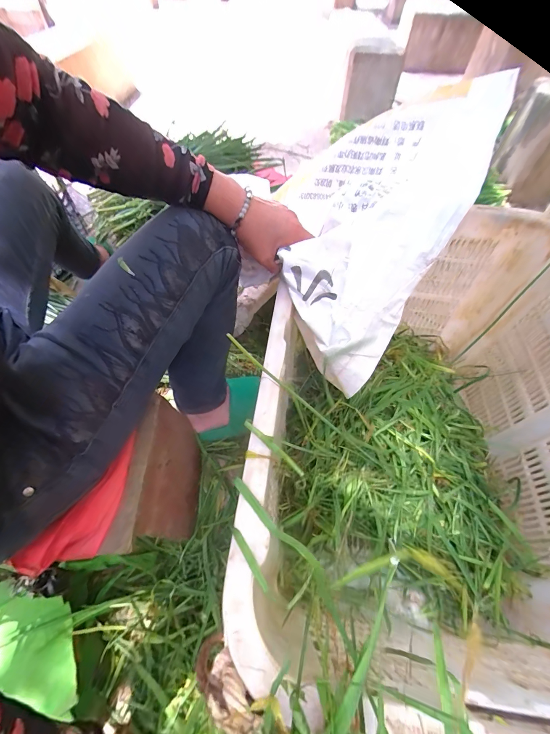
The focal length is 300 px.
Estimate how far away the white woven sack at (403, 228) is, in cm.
40.4
